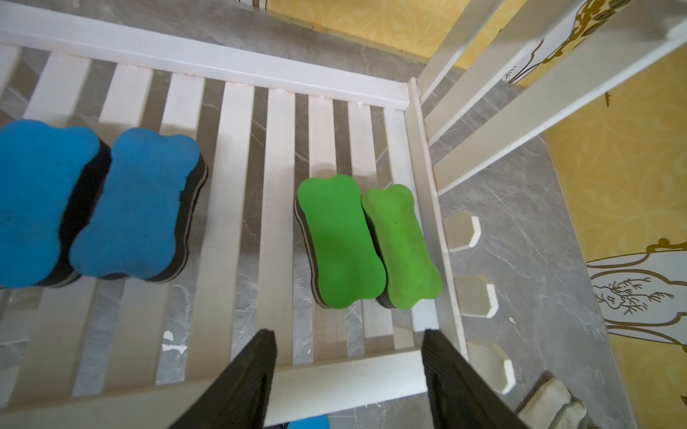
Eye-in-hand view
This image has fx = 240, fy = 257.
Tell me: the spot at pixel (123,120) or the spot at pixel (583,50), which is nearer the camera? Tell me briefly.

Going with the spot at pixel (583,50).

am i right that the spot at pixel (274,109) is further from camera than the spot at pixel (541,321)
True or false?

false

For the log: distance between the spot at pixel (541,321) and the spot at pixel (274,109)? Tell me briefly.

Estimated: 43.5 centimetres.

please estimate depth for the spot at pixel (331,161)
Answer in a sentence.

I'd say 17.3 centimetres.

